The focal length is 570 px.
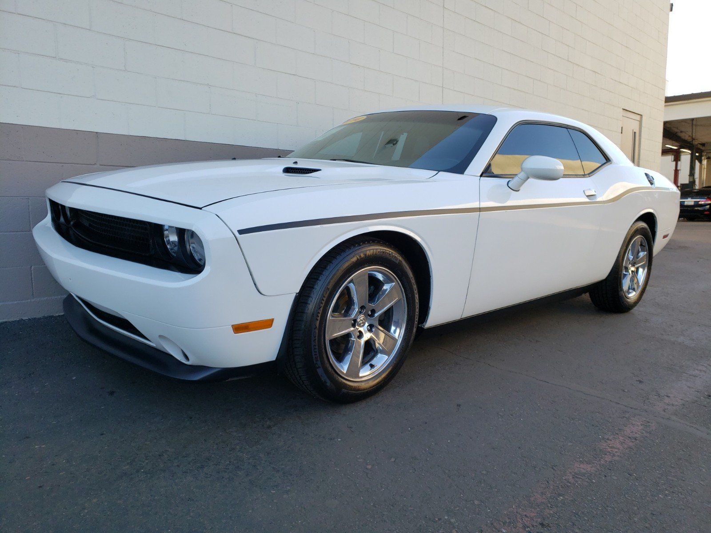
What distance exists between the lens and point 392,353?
281 centimetres

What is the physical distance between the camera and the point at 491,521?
1.87 metres

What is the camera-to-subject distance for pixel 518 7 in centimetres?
853

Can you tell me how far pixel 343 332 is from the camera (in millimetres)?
2580

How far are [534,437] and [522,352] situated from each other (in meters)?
1.19

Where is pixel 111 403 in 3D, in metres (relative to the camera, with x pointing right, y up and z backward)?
(-1.14, -0.64, -2.66)

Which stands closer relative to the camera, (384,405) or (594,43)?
(384,405)

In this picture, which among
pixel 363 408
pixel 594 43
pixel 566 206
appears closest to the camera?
pixel 363 408

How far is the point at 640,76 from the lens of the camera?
41.3ft

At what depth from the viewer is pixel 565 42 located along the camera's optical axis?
32.4ft

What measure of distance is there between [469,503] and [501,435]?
57cm

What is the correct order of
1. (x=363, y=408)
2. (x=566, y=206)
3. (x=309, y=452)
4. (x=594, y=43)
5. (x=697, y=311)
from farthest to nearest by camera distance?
(x=594, y=43) > (x=697, y=311) > (x=566, y=206) > (x=363, y=408) > (x=309, y=452)

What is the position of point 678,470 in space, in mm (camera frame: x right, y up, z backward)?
(1264, -798, -2225)

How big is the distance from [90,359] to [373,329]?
1669mm

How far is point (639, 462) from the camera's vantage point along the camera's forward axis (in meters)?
2.27

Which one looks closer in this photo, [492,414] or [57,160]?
[492,414]

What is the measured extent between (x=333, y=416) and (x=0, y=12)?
11.0 ft

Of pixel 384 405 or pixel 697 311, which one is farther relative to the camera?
pixel 697 311

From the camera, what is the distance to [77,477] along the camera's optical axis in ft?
6.71

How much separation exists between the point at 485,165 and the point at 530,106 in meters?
6.58

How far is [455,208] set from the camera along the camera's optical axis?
2.89 metres

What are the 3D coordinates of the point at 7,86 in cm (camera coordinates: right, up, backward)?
(-228, 118, -372)

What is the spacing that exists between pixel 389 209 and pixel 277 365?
0.86 metres
